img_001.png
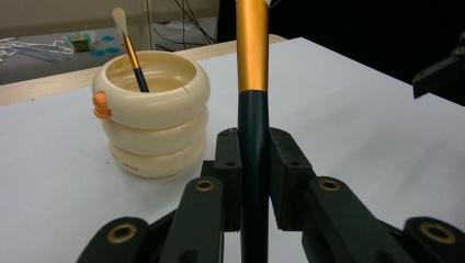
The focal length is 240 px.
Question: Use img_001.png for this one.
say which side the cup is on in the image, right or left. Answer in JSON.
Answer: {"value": "left"}

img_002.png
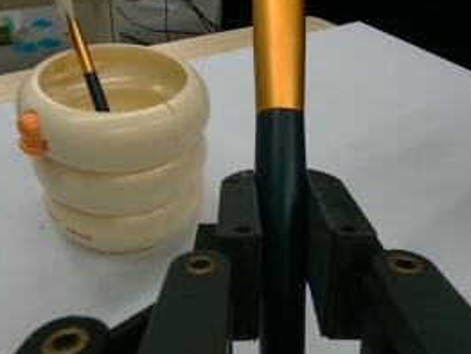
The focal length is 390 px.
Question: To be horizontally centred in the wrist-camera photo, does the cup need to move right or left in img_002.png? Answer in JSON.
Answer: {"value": "right"}

